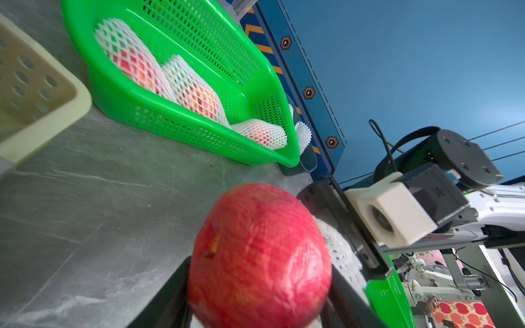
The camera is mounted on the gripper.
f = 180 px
(1) Of the beige basket near (44, 97) and the apple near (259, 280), which one is closer to the gripper's fingertips? Format: JSON
Solution: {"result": "apple"}
(2) Left or right: which way does the beige basket near (44, 97) travel to reach the green basket near (190, 29) in this shot? Format: JSON
Solution: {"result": "right"}
(3) Would you say the green basket near (190, 29) is closer to the viewer than the beige basket near (44, 97), or farther from the viewer? Format: JSON
Solution: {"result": "farther"}
(4) The green basket near (190, 29) remains still. In the picture, must the apple travel down or up to get to it? Format: JSON
Solution: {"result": "up"}
